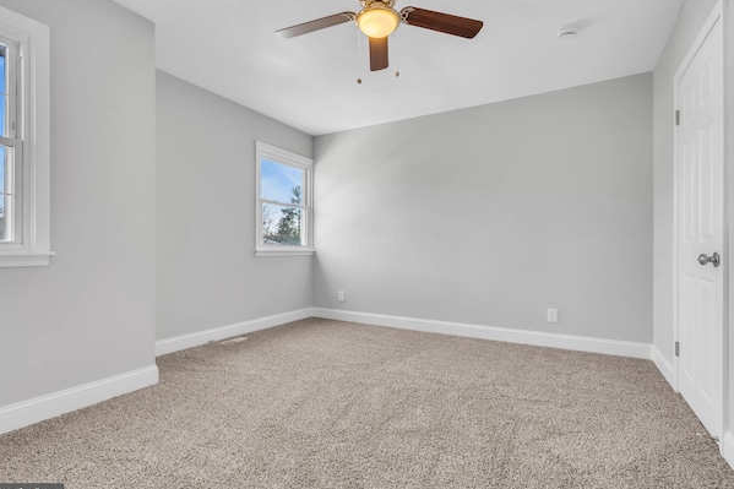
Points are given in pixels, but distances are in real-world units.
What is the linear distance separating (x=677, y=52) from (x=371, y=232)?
3196mm

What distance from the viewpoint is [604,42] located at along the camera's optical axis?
2778 millimetres

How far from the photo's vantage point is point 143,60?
262cm

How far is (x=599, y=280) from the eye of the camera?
3.44m

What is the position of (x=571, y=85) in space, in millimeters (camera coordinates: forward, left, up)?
(3518, -1923, 1494)

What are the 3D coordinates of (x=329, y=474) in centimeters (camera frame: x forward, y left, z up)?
(157, 16, -97)

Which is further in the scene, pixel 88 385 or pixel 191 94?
pixel 191 94

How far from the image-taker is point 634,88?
330 cm

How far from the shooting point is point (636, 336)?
10.8 feet

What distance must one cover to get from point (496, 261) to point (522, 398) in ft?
5.80

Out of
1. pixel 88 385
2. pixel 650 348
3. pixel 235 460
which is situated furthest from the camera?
pixel 650 348

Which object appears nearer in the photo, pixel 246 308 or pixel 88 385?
pixel 88 385

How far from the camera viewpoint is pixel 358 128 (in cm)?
481

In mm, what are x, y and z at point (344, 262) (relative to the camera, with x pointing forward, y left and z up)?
(4911, 288, -244)

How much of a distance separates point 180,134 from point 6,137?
1.53 meters

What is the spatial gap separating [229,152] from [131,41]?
1.48 metres

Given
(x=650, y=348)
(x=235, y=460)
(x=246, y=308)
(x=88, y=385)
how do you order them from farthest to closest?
(x=246, y=308)
(x=650, y=348)
(x=88, y=385)
(x=235, y=460)

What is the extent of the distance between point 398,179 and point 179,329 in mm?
2829

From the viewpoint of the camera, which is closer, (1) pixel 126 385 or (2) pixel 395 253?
(1) pixel 126 385

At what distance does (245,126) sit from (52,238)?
7.90 feet

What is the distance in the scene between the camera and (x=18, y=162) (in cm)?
206

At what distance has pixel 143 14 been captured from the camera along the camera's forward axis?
2.57 meters

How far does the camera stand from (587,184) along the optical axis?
11.5 ft
